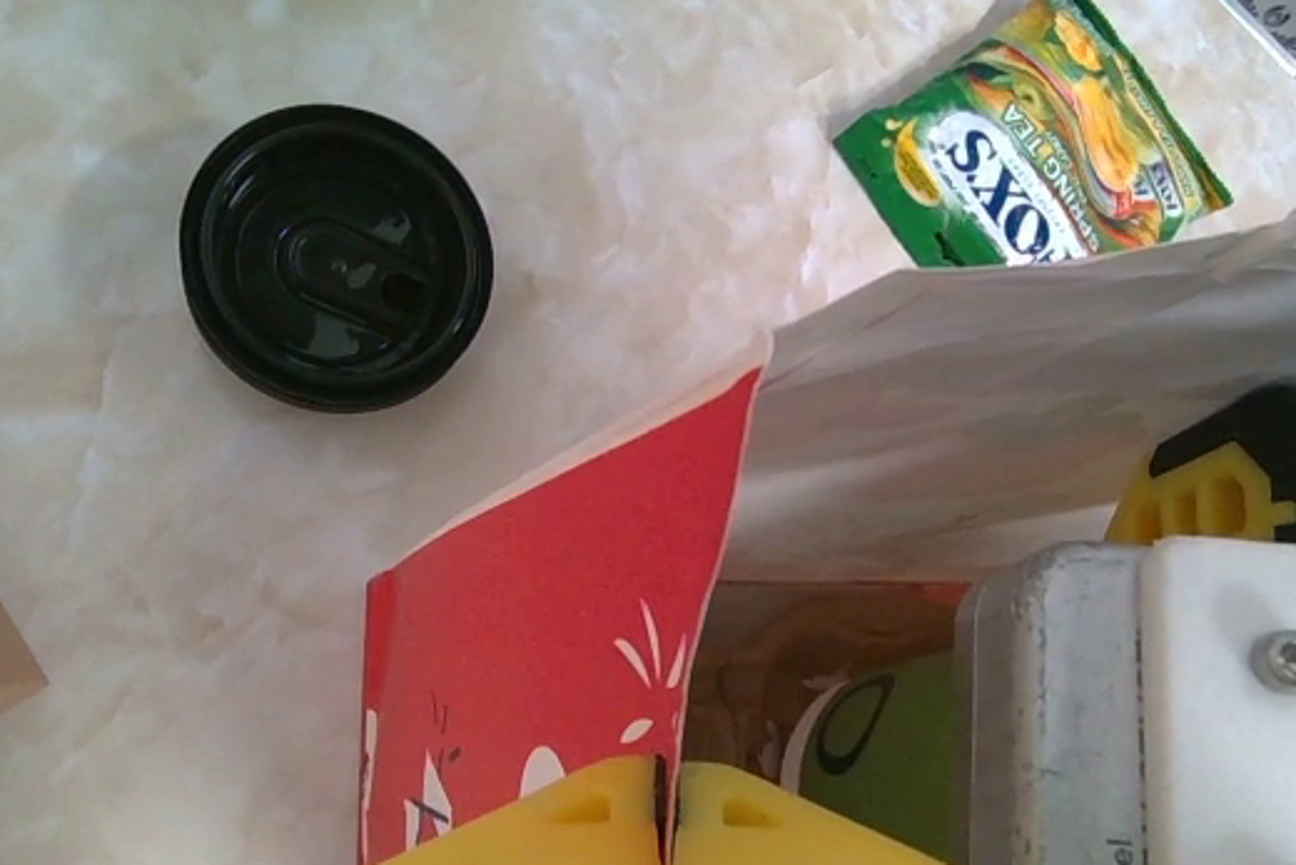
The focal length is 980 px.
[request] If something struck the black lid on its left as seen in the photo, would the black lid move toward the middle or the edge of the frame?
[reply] the middle
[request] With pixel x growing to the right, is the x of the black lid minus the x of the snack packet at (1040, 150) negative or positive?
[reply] negative
